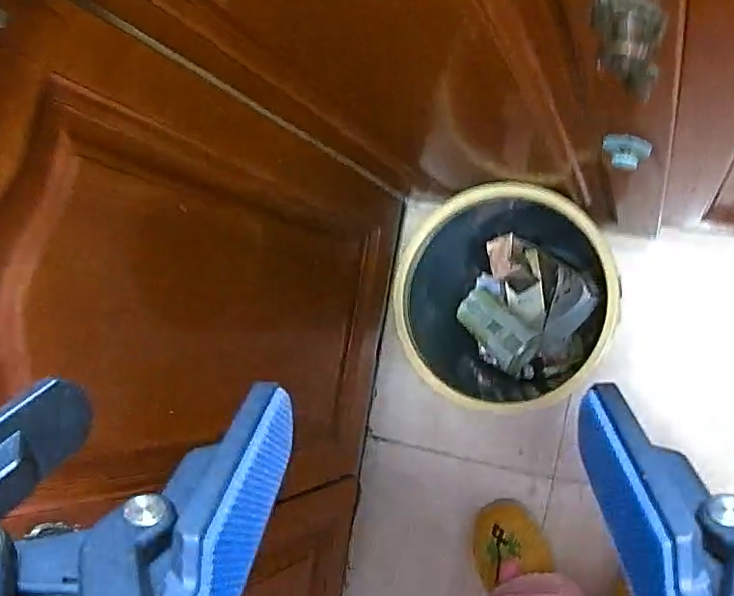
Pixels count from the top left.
Operator: Is the point at (375, 152) at a shallower depth than the point at (412, 546)? (yes/no)
Robot: Yes
Operator: In this picture, how far from the camera is the point at (563, 275) (centimetres)?
Robot: 69.6 cm
Operator: Is the point at (393, 345) nearer the camera than the point at (367, 229), or is it the reverse?
Robot: The point at (367, 229)
